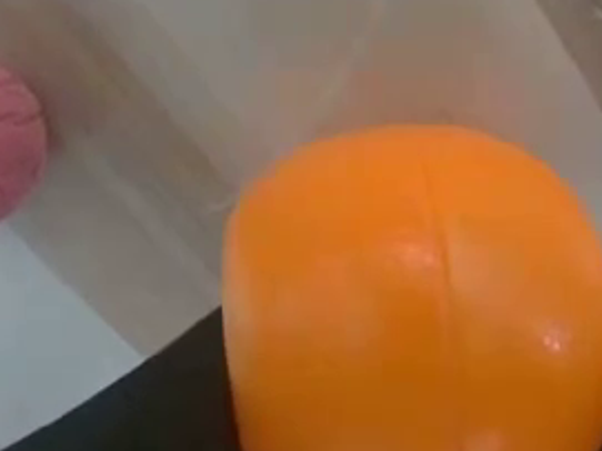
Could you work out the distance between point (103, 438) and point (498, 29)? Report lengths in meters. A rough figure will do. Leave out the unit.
0.08

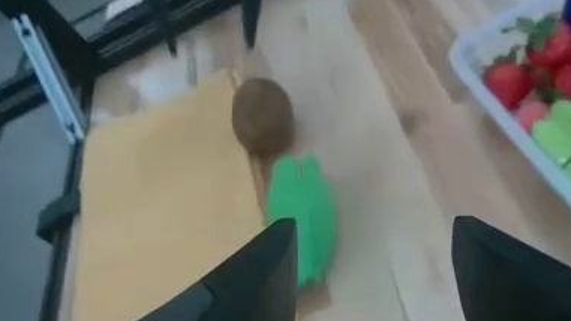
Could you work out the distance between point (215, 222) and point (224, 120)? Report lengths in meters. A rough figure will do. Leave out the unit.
0.11

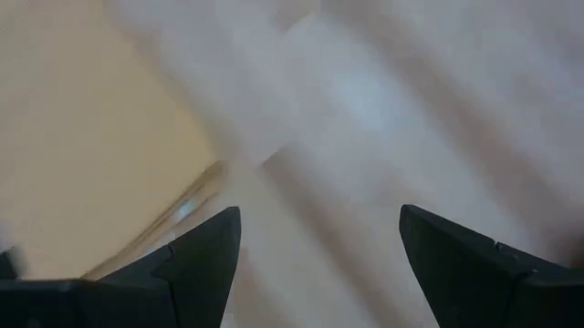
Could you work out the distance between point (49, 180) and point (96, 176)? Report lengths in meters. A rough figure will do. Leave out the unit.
0.04

